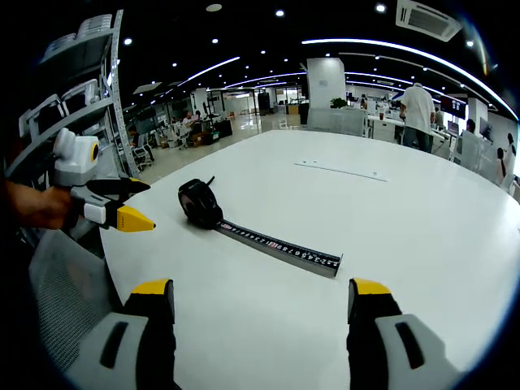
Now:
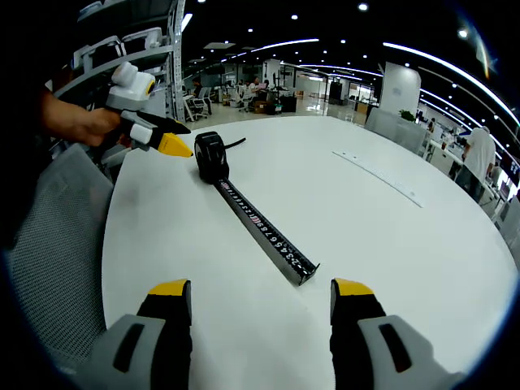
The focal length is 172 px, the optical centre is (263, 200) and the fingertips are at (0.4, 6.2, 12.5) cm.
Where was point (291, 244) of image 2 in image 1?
[313, 251]
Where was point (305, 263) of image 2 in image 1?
[331, 258]
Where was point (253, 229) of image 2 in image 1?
[277, 253]
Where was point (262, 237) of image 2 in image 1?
[289, 256]
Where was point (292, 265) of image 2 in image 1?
[323, 264]
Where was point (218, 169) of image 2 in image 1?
[213, 213]
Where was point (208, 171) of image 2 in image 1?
[204, 219]
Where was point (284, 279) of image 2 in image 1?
[322, 278]
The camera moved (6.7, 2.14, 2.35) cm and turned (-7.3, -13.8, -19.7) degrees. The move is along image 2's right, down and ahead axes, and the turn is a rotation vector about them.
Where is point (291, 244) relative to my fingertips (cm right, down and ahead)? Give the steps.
Same point in image 1: (313, 251)
Lens distortion: small
Without the rotation = (313, 251) rotated by (7.3, 13.8, 19.7) degrees = (340, 253)
Shift in x = 340 - 291 = 49 px
Pixels from centre = 340 - 263 = 77 px
Depth = (focal length * move right - pixels from centre * move ahead) / shift = (172 * 6.7 - 77 * 2.35) / 49 = (1152.4 - 180.95) / 49 = 971.45 / 49 = 19.8 cm
Right of the camera: about 3.3 cm
Down from the camera: about 5.3 cm
Offset = (right, down, depth) - fingertips = (3.3, 5.3, 19.8) - (0.4, 6.2, 12.5) = (2.9, -0.9, 7.3) cm
Between the fingers? no
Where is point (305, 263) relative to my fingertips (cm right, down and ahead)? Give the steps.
Same point in image 1: (331, 258)
Lens distortion: small
Without the rotation = (331, 258) rotated by (7.3, 13.8, 19.7) degrees = (357, 268)
Shift in x = 357 - 305 = 52 px
Pixels from centre = 357 - 263 = 94 px
Depth = (focal length * move right - pixels from centre * move ahead) / shift = (172 * 6.7 - 94 * 2.35) / 52 = (1152.4 - 220.9) / 52 = 931.5 / 52 = 17.9 cm
Right of the camera: about 4.7 cm
Down from the camera: about 7.1 cm
Offset = (right, down, depth) - fingertips = (4.7, 7.1, 17.9) - (0.4, 6.2, 12.5) = (4.3, 0.9, 5.4) cm
Between the fingers? no
